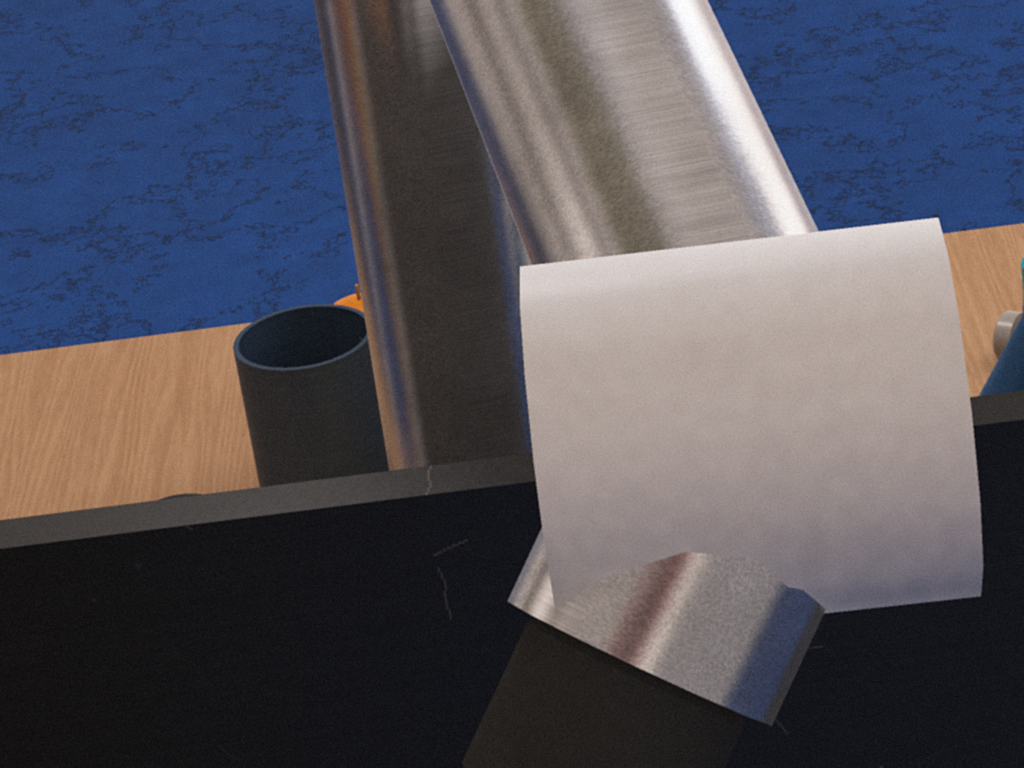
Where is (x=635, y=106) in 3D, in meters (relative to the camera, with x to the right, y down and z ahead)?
(0.035, -0.078, 0.917)

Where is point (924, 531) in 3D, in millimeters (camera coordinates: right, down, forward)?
(107, 38, 839)

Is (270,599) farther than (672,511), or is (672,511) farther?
(270,599)

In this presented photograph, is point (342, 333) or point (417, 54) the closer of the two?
point (417, 54)

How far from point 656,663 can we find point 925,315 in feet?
0.37

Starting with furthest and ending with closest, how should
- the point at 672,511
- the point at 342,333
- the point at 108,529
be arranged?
the point at 342,333
the point at 108,529
the point at 672,511

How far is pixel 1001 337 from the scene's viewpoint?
1.93m

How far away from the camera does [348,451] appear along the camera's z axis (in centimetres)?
185.4

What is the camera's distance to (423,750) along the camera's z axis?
1.15 meters

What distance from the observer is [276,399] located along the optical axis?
1837 millimetres

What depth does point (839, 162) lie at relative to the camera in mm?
4174

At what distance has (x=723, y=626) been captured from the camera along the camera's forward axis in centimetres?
84.4

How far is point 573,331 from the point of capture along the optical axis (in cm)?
84.5

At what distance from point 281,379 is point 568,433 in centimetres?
100.5

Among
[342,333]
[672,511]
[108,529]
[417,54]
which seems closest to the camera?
[672,511]

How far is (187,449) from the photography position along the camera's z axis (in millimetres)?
1984

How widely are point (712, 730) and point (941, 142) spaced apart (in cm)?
339.1

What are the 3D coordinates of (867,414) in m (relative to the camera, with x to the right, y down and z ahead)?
(0.091, 0.008, 0.829)

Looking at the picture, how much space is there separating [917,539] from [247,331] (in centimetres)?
107.0

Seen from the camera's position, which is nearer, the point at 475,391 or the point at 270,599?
the point at 270,599

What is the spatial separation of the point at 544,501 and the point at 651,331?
5.2 centimetres

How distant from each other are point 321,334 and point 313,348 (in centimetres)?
1.1

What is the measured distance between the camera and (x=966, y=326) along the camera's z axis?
6.535ft
